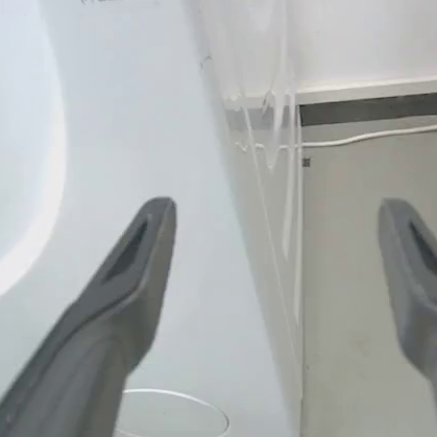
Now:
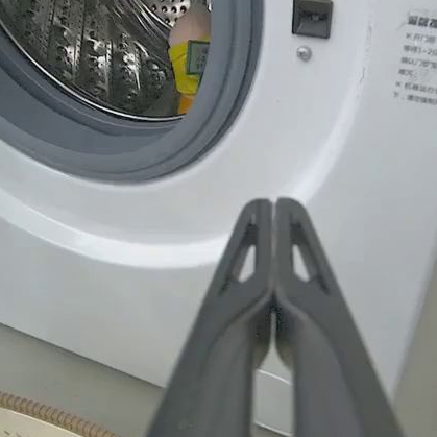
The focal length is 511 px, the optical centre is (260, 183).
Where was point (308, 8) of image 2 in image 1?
out of view
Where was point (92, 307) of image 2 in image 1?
out of view
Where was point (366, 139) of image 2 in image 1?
[82, 73]
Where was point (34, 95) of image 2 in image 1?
out of view
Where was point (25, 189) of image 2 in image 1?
out of view
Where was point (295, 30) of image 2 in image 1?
out of view
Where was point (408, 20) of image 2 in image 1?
out of view
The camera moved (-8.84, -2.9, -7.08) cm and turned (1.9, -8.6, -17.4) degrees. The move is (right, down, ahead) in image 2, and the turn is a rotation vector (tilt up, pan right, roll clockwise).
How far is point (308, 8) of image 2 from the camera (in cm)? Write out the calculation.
Match in image 1: out of view, so can't triangulate
Estimated depth ≈ 28.7 cm
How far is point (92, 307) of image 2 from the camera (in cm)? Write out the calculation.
Match in image 1: out of view, so can't triangulate
Estimated depth ≈ 54.6 cm
